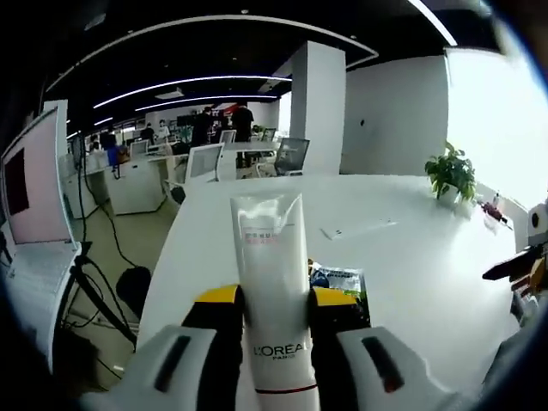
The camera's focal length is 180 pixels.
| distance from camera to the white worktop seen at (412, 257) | 361 mm |
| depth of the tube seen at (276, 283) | 100 mm |
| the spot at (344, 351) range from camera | 47 mm |
